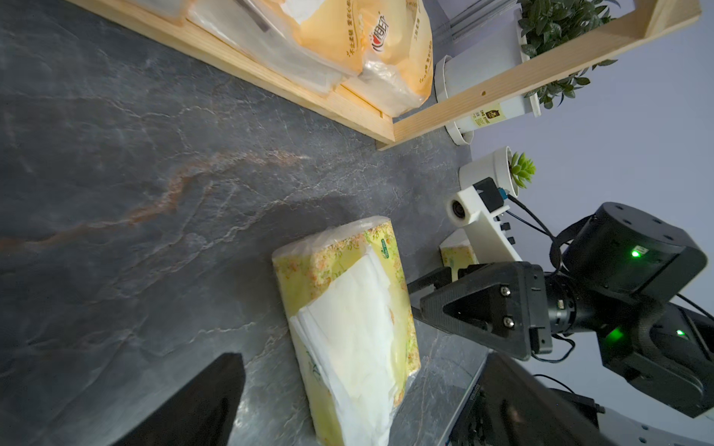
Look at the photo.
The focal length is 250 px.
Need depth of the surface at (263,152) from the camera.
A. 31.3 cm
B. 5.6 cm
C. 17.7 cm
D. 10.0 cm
C.
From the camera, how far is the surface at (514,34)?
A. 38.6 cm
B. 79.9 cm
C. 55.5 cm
A.
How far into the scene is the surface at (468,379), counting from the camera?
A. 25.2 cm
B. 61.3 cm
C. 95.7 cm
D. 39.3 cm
D.
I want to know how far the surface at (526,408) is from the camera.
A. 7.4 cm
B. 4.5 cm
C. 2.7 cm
A.
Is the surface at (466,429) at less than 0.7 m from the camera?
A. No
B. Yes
B.
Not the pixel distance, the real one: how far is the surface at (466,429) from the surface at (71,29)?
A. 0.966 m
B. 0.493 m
B.
